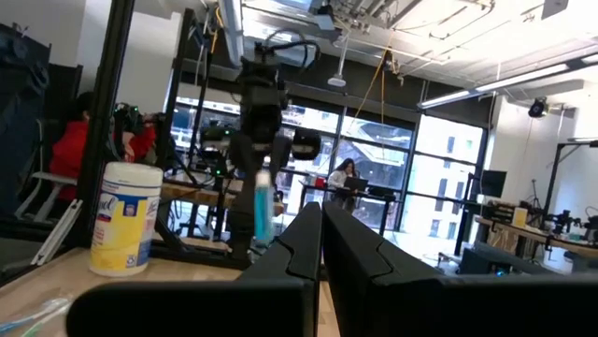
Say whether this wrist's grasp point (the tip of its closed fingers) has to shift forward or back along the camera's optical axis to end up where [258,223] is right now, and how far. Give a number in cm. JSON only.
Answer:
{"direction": "forward", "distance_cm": 26.8}

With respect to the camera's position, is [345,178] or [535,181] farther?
[535,181]

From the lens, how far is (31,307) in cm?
43.9

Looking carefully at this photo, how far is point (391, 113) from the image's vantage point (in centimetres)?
469.5

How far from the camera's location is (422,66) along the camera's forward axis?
4.304 m

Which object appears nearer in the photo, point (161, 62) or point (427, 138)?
point (161, 62)

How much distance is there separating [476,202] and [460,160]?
57.69 inches

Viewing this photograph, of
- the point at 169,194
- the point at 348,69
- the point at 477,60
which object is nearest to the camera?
the point at 169,194

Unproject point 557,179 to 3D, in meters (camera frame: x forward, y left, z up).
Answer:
(3.354, -2.896, -0.157)

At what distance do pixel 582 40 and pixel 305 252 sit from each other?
170.18 inches

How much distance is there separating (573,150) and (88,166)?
4.417 meters

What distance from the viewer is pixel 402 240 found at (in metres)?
4.410

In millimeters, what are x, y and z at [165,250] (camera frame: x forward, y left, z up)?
(702, 304, -197)

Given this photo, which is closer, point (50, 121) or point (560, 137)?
point (50, 121)

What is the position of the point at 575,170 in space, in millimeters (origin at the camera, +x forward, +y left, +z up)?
(3320, -3062, -63)

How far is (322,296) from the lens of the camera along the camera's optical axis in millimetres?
666

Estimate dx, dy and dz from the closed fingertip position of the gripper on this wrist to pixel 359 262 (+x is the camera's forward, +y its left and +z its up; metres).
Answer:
(-0.042, -0.003, -0.003)

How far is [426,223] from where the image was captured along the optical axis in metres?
4.836

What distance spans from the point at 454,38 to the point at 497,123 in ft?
6.340

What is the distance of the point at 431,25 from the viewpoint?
3.472 metres

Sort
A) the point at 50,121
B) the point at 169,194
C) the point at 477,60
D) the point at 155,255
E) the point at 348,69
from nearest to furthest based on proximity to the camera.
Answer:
the point at 155,255, the point at 169,194, the point at 50,121, the point at 477,60, the point at 348,69

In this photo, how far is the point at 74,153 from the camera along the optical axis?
188.4 cm

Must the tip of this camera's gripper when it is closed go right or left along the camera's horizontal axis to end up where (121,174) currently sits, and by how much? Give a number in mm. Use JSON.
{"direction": "left", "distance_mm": 338}

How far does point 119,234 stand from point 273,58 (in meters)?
0.428

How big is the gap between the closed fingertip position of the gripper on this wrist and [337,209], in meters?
0.012

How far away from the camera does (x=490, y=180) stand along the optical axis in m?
3.578

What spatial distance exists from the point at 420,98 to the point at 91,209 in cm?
483.9
